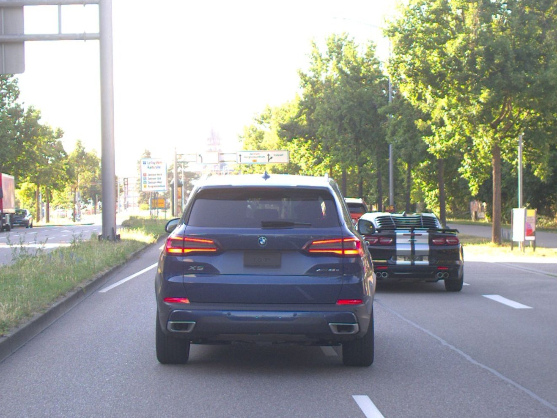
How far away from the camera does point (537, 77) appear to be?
41.5m

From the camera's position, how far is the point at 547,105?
4173cm

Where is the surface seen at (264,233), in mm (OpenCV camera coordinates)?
(-115, 201, 11825)

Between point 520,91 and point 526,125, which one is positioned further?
point 526,125

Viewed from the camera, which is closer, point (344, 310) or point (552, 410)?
point (552, 410)

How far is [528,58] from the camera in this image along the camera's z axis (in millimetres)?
41804

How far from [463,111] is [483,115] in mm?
2132

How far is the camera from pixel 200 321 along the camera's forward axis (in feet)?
38.6

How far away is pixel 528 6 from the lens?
42091 millimetres

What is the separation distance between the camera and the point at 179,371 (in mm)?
12437

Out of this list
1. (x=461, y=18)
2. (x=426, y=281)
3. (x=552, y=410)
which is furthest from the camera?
(x=461, y=18)

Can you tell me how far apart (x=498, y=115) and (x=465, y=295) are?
750 inches

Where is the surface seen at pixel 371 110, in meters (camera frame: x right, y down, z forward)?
(4.58, -4.81, 71.36)

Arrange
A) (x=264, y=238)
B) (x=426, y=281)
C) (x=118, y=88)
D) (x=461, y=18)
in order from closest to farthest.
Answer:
(x=264, y=238) → (x=426, y=281) → (x=118, y=88) → (x=461, y=18)

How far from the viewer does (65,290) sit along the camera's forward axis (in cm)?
2003

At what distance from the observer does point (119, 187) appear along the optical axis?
40.9 m

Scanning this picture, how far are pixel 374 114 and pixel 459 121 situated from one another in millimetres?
25821

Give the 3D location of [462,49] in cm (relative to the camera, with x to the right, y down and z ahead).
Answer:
(523, -449, 4132)

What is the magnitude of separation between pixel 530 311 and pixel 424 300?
7.73 ft

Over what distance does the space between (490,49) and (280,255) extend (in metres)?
30.1

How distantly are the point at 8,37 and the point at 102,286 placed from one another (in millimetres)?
19559

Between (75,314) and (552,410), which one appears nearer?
(552,410)

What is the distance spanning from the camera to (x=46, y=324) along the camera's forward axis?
15805 millimetres
